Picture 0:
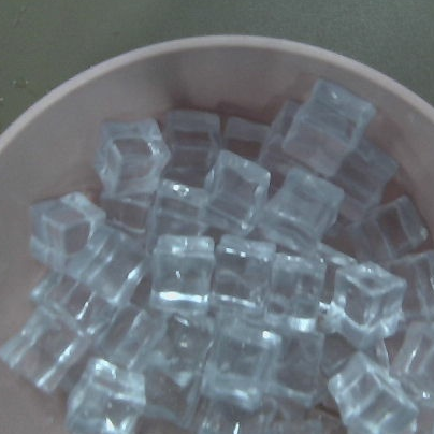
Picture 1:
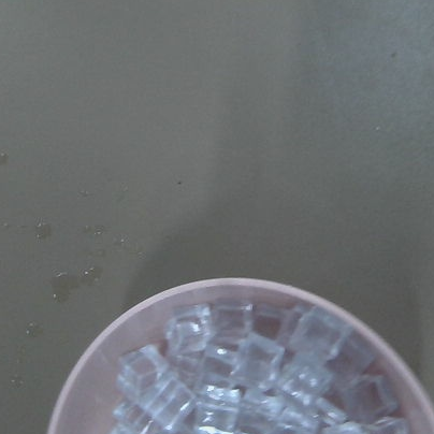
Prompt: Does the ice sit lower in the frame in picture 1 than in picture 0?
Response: Yes

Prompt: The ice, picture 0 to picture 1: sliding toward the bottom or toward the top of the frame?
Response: Toward the bottom

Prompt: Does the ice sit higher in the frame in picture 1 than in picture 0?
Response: No

